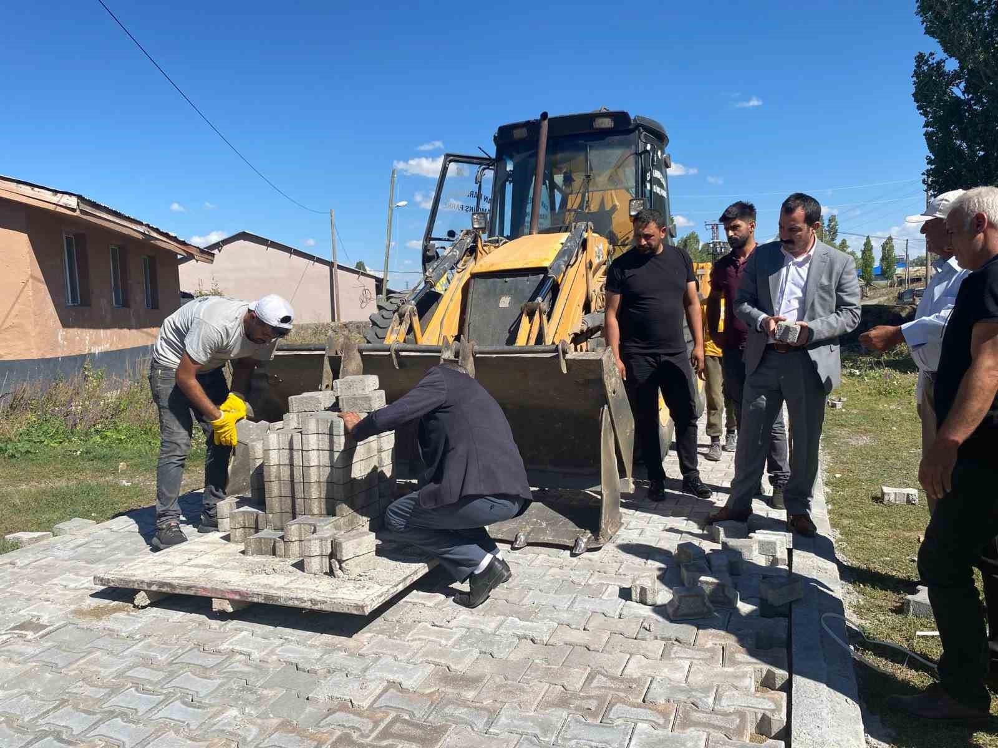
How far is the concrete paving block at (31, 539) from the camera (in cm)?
574.6
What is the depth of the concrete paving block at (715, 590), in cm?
414.1
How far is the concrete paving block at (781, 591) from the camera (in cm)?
398.4
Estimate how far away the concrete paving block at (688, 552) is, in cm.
460.9
